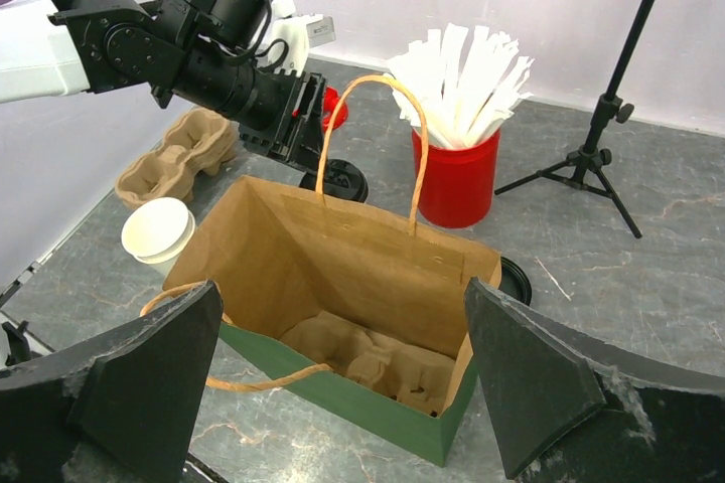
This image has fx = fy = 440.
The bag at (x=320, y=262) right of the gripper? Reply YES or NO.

NO

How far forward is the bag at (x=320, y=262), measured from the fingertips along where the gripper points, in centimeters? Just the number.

17.3

